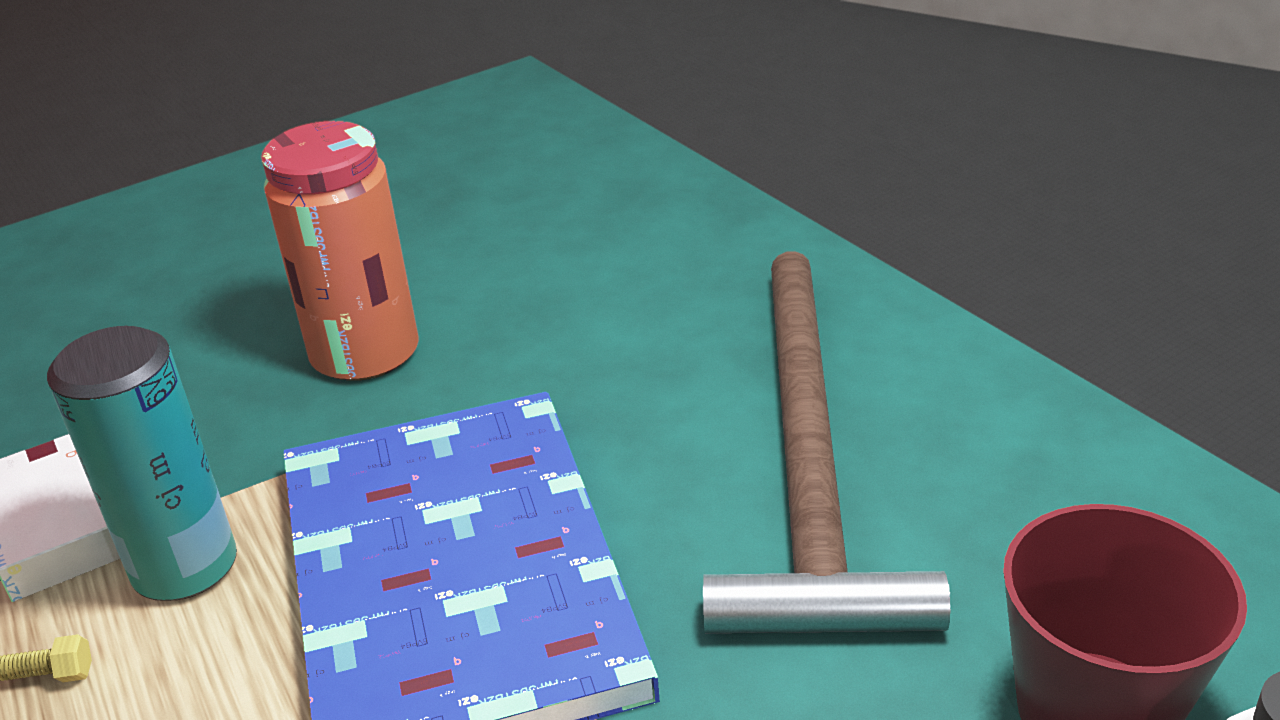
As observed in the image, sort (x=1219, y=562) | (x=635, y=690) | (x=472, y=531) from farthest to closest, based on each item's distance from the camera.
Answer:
(x=472, y=531), (x=635, y=690), (x=1219, y=562)

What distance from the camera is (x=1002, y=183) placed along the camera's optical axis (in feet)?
8.676

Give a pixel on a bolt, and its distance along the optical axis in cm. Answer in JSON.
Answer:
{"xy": [54, 661], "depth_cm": 59.6}

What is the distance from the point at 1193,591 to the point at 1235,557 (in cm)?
10.8

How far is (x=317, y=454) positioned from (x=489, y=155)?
1.236 feet

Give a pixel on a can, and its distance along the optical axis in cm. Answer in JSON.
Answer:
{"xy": [144, 460], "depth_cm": 59.0}

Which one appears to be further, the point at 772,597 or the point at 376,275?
the point at 376,275

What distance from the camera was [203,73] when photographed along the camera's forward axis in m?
3.345

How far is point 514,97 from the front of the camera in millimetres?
1093

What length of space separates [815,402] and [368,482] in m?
0.240

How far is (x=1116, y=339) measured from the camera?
2.199 metres

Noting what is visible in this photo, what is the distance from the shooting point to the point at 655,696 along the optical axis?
0.574 m

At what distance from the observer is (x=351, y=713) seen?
0.560 meters

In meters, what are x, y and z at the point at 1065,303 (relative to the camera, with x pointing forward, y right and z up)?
(2.292, 0.746, 0.099)

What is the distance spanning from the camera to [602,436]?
728 millimetres

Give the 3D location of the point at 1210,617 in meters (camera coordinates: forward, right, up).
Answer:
(0.524, 0.229, -0.103)

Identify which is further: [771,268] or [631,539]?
[771,268]

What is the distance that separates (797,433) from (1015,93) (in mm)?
2498

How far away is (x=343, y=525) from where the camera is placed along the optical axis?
65.6 centimetres
